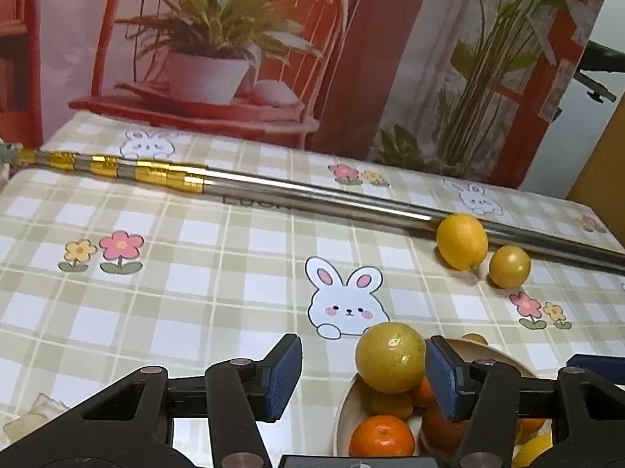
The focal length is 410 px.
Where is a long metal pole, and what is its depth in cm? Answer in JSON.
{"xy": [192, 179], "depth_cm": 37.8}
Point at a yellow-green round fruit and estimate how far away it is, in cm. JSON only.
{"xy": [391, 350], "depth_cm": 22.9}
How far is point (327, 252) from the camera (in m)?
0.381
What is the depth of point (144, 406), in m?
0.072
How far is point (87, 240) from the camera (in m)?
0.295
